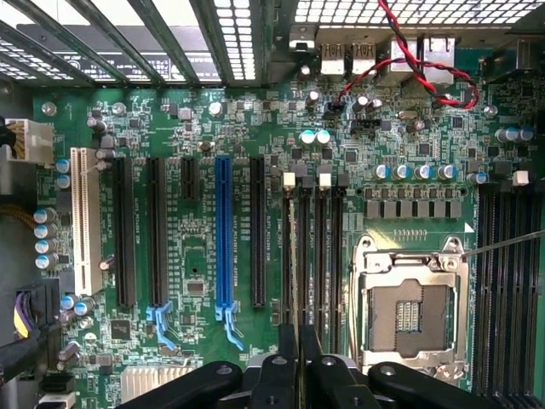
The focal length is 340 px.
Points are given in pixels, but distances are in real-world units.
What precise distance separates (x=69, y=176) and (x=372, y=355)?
21.6cm

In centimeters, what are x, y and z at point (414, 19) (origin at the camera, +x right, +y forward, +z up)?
(6.9, 16.1, 9.2)

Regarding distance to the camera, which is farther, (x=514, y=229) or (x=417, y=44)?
(x=514, y=229)

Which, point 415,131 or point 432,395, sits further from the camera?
point 415,131

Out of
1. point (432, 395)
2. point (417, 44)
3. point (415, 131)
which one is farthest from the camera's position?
point (415, 131)

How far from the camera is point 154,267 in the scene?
0.672 feet

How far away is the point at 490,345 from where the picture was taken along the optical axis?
21.4 centimetres

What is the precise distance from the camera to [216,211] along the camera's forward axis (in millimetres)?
200

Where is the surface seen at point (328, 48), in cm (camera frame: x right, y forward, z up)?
(3.2, 18.7, 9.0)

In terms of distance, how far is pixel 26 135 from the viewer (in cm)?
17.9

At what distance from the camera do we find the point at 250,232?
8.16 inches

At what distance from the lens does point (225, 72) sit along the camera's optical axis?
0.181 metres

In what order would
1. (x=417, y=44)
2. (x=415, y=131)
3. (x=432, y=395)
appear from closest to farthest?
(x=432, y=395), (x=417, y=44), (x=415, y=131)

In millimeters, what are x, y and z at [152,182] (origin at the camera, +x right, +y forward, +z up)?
(-72, 201, 15)

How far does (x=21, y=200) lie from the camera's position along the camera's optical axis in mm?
196

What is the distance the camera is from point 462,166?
210 mm

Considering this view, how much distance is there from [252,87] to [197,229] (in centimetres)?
9.4

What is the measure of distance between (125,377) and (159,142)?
0.146 m

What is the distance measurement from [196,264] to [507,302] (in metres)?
0.202

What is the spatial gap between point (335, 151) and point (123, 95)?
0.134 metres

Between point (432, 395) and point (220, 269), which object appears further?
point (220, 269)

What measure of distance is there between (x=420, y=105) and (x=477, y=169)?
2.13 inches

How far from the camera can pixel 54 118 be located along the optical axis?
0.201 meters
